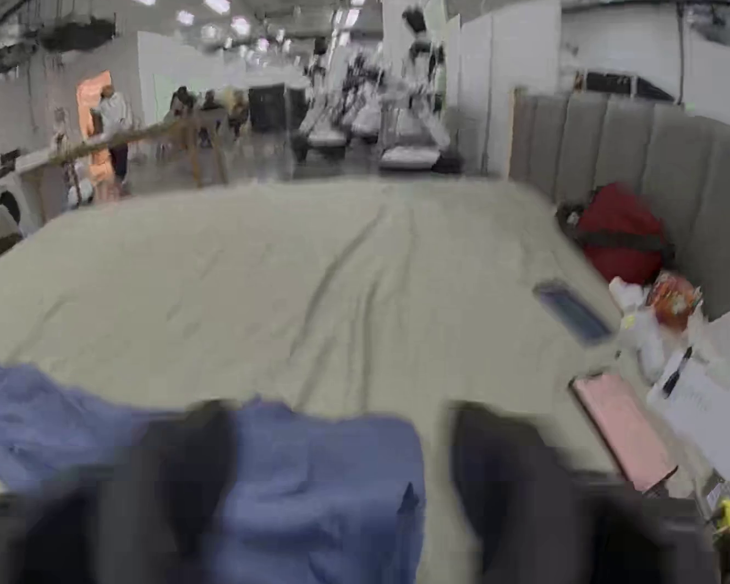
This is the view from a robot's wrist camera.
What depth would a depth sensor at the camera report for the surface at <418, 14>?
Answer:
approximately 180.9 cm
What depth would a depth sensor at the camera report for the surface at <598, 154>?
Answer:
approximately 59.7 cm
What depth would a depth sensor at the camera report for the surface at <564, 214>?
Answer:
approximately 66.7 cm
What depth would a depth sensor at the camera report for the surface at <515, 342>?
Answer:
approximately 37.8 cm
